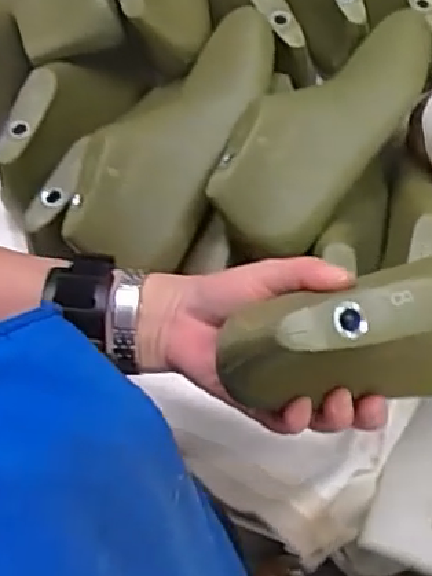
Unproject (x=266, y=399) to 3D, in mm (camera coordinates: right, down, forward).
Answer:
(25, 55, 396)

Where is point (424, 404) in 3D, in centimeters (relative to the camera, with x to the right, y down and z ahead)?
(15.6, 8.7, 58.9)

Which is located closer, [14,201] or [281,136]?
[281,136]

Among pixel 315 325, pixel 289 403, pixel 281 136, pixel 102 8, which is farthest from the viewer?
pixel 102 8

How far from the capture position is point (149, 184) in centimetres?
59.0

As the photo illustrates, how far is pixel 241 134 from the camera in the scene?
577 millimetres

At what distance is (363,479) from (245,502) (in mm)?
89

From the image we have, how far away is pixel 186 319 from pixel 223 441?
0.218 m

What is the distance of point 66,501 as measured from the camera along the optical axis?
0.263 metres

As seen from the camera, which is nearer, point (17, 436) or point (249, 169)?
point (17, 436)

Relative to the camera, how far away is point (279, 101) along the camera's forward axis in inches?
22.90

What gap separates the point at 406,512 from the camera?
1.916 feet

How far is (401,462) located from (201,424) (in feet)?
0.506

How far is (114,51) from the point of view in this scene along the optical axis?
0.662 m

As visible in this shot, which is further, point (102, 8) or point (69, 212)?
point (102, 8)

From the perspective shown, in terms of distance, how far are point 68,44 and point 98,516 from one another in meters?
0.470

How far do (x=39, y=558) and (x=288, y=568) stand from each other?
1.087 meters

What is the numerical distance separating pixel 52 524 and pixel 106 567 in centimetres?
2.6

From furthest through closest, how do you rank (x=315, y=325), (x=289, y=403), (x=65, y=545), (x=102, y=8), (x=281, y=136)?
(x=102, y=8) > (x=281, y=136) > (x=289, y=403) > (x=315, y=325) > (x=65, y=545)

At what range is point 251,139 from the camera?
1.863 feet

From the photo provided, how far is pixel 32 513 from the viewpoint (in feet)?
0.828

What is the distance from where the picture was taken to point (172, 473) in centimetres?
34.4

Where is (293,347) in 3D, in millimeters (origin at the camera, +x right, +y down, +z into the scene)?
(34, 26, 345)
